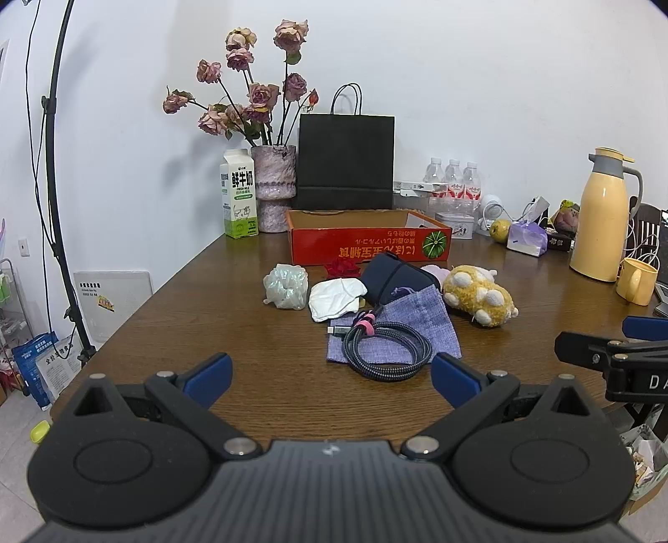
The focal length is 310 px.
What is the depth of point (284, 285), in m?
0.400
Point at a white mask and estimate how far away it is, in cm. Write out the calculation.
Location: (336, 299)
Edges: (308, 305), (366, 290)
Span in pixels = √((366 − 308)² + (305 − 290)²) = 60 px
Physical span ≈ 7.9 cm
Distance = focal length × physical span / span in pixels = 310 × 7.9 / 60 = 40.8 cm
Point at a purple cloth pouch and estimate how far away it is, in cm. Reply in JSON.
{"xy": [413, 322], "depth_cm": 34.4}
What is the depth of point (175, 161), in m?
0.857
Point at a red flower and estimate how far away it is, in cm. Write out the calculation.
Location: (342, 267)
Edges: (325, 269), (359, 266)
Span in pixels = √((359 − 325)² + (269 − 266)²) = 34 px
Physical span ≈ 5.4 cm
Distance = focal length × physical span / span in pixels = 310 × 5.4 / 34 = 49.2 cm
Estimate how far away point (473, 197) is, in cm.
86.5
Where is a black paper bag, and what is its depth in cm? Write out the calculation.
Location: (345, 163)
Edges: (296, 162), (393, 164)
Span in pixels = √((393 − 296)² + (164 − 162)²) = 97 px
Physical span ≈ 25.4 cm
Distance = focal length × physical span / span in pixels = 310 × 25.4 / 97 = 81.2 cm
